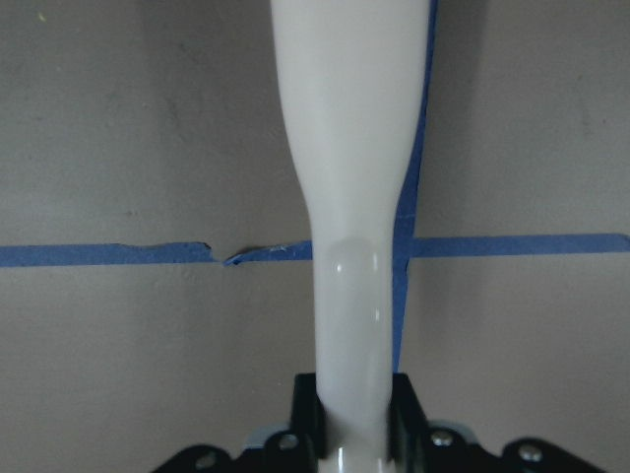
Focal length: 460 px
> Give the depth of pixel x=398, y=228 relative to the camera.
19.7 cm.
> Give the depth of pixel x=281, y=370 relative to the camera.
22.9 cm.
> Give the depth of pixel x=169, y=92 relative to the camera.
16.8 cm.
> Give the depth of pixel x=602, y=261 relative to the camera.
21.4 cm.
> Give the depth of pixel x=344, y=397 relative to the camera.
13.6 cm.
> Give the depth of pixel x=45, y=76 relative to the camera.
16.3 cm.
